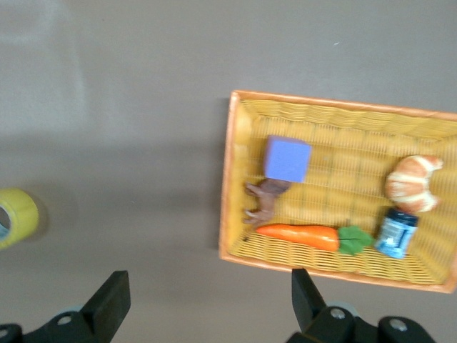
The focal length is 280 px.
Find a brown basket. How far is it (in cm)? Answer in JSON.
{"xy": [359, 141], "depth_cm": 47.5}
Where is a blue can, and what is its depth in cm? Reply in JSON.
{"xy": [398, 226], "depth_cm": 45.3}
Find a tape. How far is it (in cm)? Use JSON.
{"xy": [18, 205], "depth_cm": 52.1}
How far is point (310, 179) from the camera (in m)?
0.496
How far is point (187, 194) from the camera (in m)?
0.520
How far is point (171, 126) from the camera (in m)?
0.504
